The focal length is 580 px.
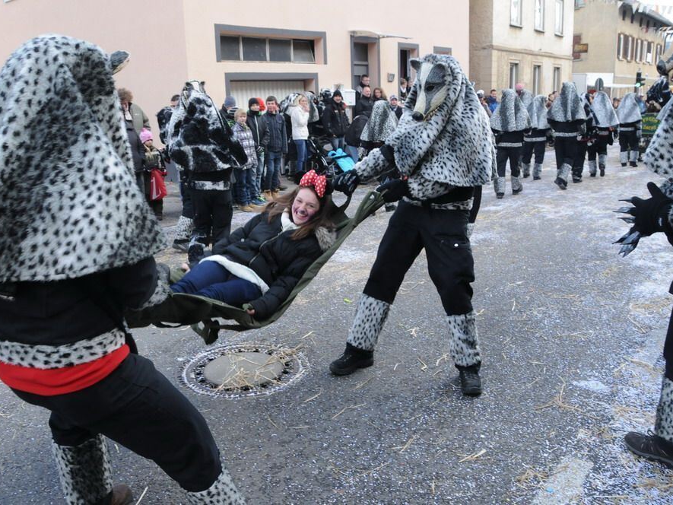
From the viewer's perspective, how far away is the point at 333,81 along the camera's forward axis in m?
16.3

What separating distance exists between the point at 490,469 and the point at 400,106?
10943 mm

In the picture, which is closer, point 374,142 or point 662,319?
point 662,319

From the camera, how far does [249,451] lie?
3068 millimetres

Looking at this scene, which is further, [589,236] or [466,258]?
[589,236]

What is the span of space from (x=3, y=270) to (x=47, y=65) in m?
0.60

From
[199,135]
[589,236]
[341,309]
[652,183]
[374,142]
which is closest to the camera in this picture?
[652,183]

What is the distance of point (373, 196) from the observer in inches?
150

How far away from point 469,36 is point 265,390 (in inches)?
916

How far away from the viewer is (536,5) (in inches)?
1051

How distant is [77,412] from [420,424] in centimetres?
199

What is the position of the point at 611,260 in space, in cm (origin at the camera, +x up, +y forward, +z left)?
(-9, 651, -306)

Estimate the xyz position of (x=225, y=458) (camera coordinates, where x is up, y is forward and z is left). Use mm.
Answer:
(-1079, 3006, 581)

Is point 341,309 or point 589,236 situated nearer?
point 341,309

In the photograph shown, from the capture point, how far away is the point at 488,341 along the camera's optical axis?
173 inches

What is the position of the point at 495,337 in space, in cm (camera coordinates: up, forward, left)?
(-65, 448, -122)

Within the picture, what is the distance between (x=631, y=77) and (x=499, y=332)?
45.8 m

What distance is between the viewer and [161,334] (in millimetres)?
4666

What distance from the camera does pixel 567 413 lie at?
11.0 ft

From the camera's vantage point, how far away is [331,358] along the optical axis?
4.17m

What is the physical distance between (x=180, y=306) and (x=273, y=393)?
3.73ft

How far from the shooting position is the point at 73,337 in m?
1.78

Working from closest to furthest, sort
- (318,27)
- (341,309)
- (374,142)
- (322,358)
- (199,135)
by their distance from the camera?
1. (322,358)
2. (341,309)
3. (199,135)
4. (374,142)
5. (318,27)
